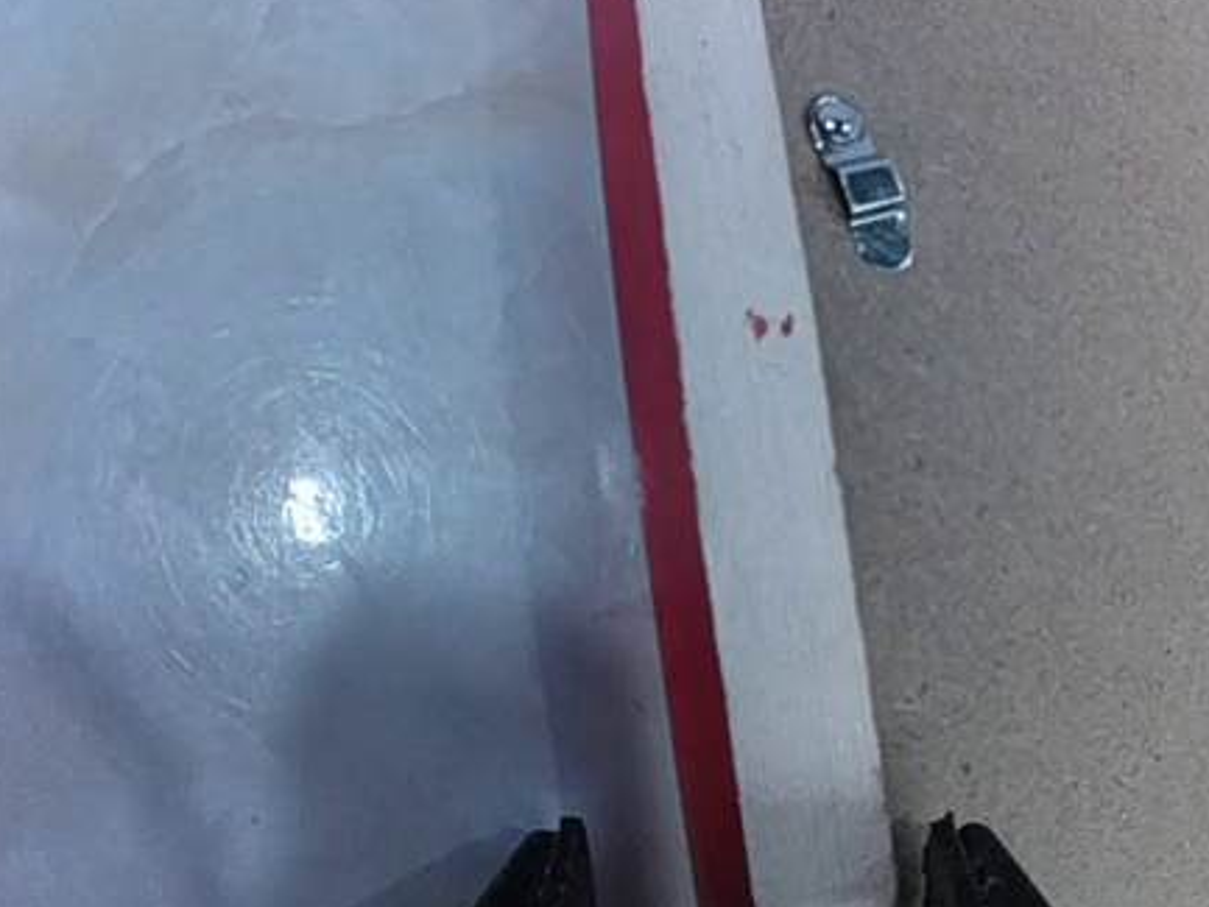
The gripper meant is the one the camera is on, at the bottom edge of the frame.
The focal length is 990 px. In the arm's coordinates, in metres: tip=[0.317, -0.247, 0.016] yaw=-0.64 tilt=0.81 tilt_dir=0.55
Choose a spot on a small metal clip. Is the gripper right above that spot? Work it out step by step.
Small metal clip: pixel (869, 185)
Where the gripper would land: (756, 872)
Gap right in the picture ≈ 0.017 m
Gap up in the picture ≈ 0.080 m
Picture right, in the arm's axes = (cos(yaw), sin(yaw)) = (cos(-0.64), sin(-0.64)) = (0.802, -0.597)
Picture up, in the arm's axes = (-sin(yaw), cos(yaw)) = (0.597, 0.802)
Move = gap right · picture right + gap up · picture up = 0.017 · (0.802, -0.597) + 0.080 · (0.597, 0.802) = (0.061, 0.054) m
Target = tip + move = (0.317, -0.247) + (0.061, 0.054) = (0.378, -0.193) m
Length of the move = √(0.061² + 0.054²) = 0.081 m
Lined up (within 0.02 m)? 0.081 ≥ 0.02, so no
